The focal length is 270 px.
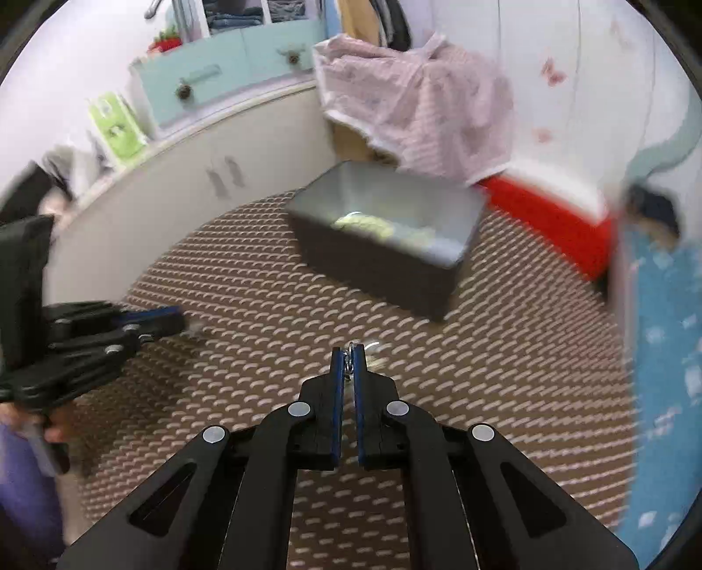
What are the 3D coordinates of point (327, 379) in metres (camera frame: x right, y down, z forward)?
(-0.007, 0.032, 0.095)

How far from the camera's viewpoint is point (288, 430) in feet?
0.22

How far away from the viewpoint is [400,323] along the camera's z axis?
0.21 metres

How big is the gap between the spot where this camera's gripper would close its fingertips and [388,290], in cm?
8.8

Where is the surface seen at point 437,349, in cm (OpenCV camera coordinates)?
(6.7, 4.2, 18.9)

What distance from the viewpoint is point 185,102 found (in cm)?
58.8

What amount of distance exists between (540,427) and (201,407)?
10.02 inches

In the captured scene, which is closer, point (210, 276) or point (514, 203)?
point (210, 276)

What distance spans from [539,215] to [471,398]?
1164 millimetres

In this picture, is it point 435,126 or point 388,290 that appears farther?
point 435,126

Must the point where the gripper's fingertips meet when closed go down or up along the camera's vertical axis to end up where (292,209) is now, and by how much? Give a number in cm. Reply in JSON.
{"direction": "up", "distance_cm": 10.2}

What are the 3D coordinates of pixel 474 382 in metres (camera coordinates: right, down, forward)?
(0.090, 0.064, 0.168)

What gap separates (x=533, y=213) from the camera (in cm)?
95.6

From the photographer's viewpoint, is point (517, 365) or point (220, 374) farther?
point (220, 374)

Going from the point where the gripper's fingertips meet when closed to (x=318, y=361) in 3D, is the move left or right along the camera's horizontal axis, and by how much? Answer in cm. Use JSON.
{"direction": "left", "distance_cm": 2.2}

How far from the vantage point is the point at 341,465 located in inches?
5.78

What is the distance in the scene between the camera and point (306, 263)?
24.6 cm

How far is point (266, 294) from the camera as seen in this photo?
244 mm

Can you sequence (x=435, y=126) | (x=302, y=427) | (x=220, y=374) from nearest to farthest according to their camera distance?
(x=302, y=427) → (x=220, y=374) → (x=435, y=126)

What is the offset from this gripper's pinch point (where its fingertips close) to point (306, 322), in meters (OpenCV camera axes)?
(-0.033, -0.012, 0.090)

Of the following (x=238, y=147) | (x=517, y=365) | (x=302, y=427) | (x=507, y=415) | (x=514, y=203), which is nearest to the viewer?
(x=302, y=427)

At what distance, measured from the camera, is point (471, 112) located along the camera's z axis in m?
0.74

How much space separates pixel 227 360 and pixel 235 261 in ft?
0.39

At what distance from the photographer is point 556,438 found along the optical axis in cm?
12.7

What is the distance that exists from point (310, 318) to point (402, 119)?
731 mm

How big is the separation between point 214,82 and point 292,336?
3.010 ft

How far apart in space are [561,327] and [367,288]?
177mm
